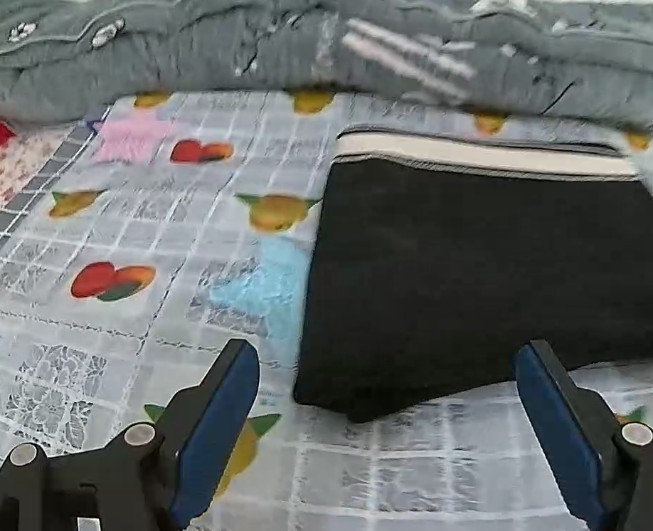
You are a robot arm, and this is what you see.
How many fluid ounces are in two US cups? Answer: 16 fluid ounces
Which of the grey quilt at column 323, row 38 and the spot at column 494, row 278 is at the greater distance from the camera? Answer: The grey quilt.
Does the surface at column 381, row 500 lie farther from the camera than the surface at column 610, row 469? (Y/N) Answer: Y.
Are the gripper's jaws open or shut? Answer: They are open.
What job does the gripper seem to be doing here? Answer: Folding or handling dark fabric
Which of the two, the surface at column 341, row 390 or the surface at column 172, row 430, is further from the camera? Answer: The surface at column 341, row 390.
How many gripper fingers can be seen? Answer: Two gripper fingers can be seen.
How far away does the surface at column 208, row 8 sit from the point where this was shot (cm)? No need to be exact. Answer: About 56 centimeters.
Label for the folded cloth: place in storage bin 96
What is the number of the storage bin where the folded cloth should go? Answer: The folded cloth should go in storage bin 96.
